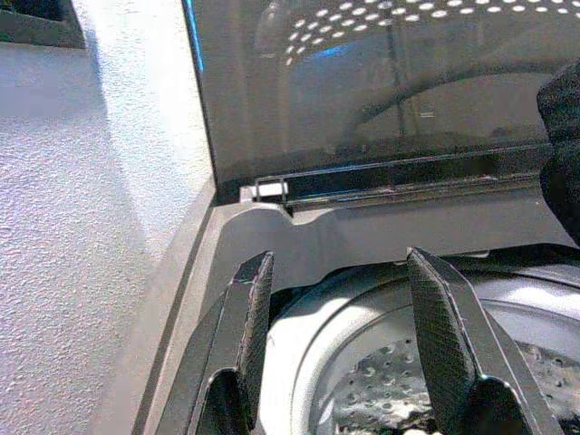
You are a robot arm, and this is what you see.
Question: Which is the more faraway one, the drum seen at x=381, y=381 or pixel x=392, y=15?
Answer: drum seen at x=381, y=381

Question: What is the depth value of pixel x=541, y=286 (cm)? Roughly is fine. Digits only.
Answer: 43

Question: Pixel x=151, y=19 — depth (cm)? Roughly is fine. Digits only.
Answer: 48

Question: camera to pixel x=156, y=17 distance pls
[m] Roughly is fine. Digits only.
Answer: 0.48

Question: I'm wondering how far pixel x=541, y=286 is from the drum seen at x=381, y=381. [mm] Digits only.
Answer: 228

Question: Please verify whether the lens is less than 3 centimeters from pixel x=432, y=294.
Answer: No.

